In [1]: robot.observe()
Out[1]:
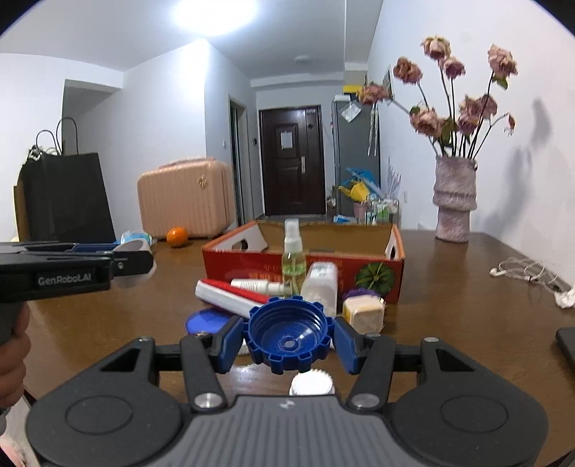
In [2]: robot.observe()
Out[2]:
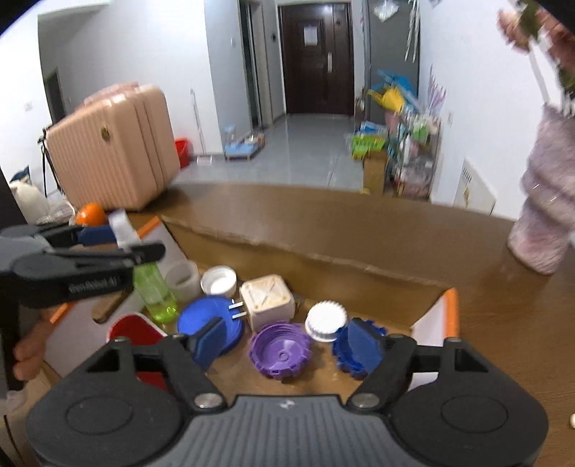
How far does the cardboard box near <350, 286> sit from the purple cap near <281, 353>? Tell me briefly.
Close to 0.09m.
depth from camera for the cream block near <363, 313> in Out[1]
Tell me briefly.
Roughly 0.29m from the viewpoint.
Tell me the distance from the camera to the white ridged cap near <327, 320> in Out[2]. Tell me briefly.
I'd say 0.24m.
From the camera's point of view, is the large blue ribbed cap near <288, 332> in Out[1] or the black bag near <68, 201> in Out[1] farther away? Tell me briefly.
Looks like the black bag.
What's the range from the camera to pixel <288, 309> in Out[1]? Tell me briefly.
I'd estimate 0.14m.
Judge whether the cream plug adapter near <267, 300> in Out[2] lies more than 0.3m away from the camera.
No
